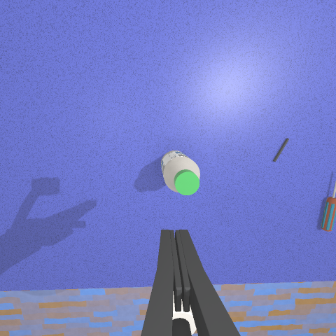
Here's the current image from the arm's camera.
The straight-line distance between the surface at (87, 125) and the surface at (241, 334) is 217.7cm.
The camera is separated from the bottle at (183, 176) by 20.3cm.
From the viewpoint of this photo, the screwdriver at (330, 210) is 36.2cm away.
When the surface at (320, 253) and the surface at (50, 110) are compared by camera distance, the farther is the surface at (320, 253).
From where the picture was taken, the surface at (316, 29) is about 29.8cm away.
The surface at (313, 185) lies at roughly 36.3cm from the camera.
